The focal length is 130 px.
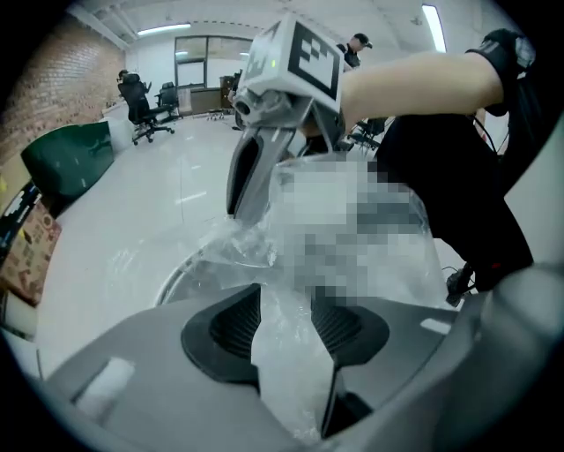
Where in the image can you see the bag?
(290, 353)

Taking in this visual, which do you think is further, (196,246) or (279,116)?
(196,246)

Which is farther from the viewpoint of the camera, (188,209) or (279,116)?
(188,209)

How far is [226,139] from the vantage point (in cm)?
131.0

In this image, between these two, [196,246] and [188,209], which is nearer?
[196,246]

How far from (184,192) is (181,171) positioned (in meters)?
0.291

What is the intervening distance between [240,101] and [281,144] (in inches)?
2.68

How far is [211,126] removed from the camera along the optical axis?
5.813 ft

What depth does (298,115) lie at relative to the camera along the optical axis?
9.4 centimetres

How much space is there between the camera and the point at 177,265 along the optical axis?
1.255 ft

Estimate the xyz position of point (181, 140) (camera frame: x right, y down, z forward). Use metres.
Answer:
(-1.257, -0.996, 1.237)

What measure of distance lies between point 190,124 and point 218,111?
1.985 ft

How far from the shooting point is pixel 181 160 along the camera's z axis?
2.894ft

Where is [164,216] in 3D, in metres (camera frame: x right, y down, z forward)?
(-0.563, -0.026, 0.503)

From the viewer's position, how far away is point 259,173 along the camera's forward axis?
0.389 ft

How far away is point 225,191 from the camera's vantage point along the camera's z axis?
67.7 centimetres

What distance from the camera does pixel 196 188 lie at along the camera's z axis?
0.662 metres

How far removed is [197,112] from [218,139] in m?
2.721
